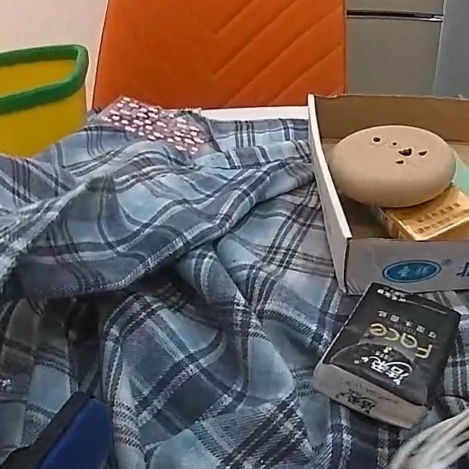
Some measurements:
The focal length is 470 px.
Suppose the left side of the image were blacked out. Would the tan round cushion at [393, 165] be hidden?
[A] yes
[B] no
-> B
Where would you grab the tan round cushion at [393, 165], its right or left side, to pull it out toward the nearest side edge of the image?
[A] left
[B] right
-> B
